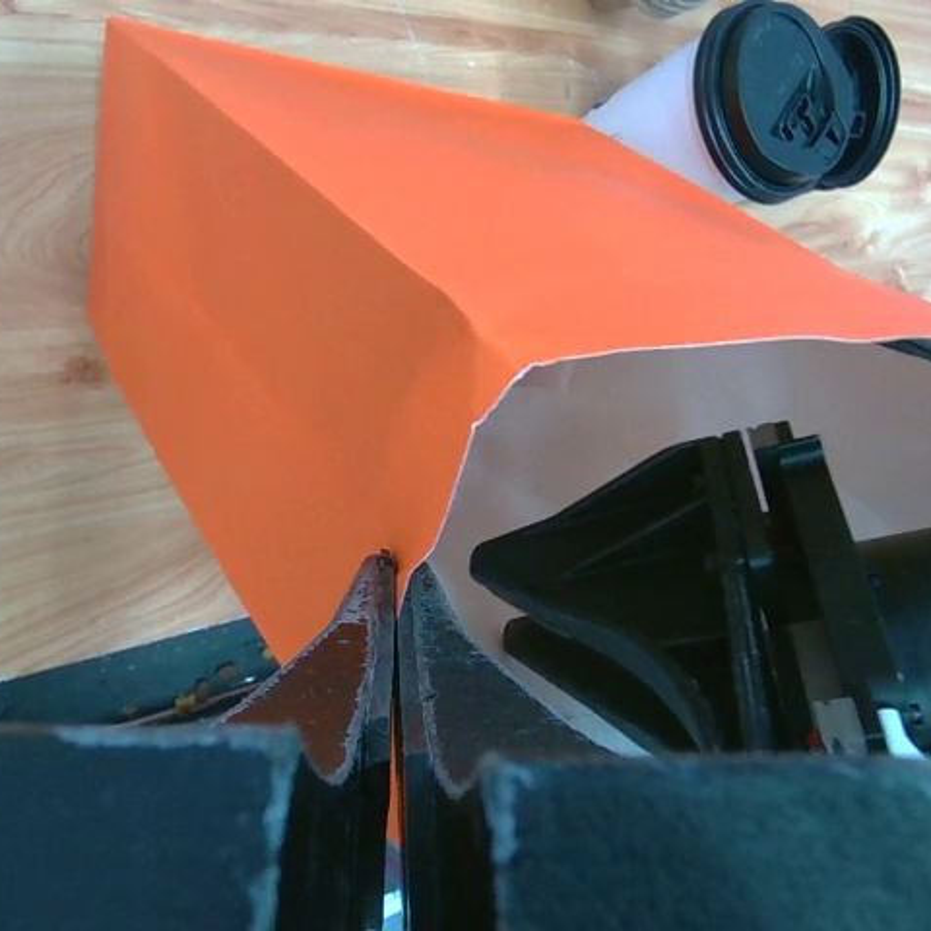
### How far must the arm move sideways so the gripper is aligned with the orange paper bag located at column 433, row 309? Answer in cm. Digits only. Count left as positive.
-0.6

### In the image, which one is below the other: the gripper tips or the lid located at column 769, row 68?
the gripper tips

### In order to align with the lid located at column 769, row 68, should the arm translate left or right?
right

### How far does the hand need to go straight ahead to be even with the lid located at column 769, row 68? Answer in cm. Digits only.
29.2

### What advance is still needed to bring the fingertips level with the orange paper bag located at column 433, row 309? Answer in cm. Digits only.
2.2

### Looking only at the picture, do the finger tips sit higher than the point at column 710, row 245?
no

